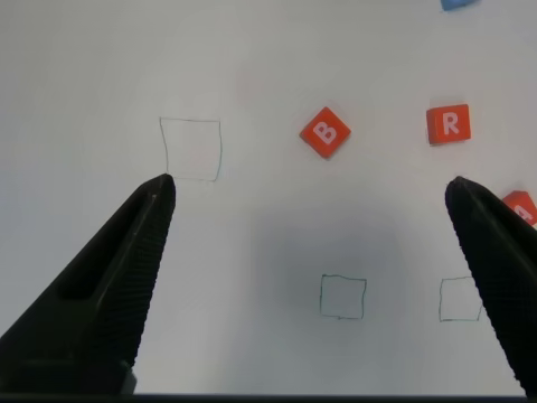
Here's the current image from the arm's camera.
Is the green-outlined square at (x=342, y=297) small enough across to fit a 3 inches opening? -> Yep
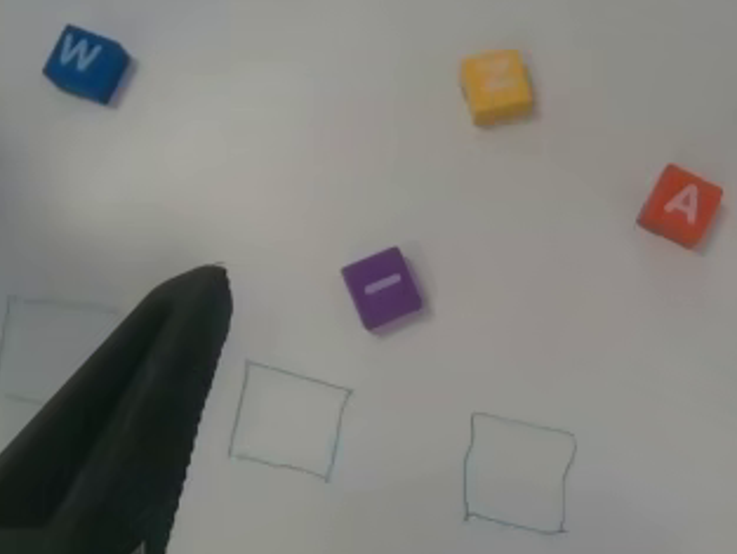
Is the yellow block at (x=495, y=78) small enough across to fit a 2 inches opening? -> Yep
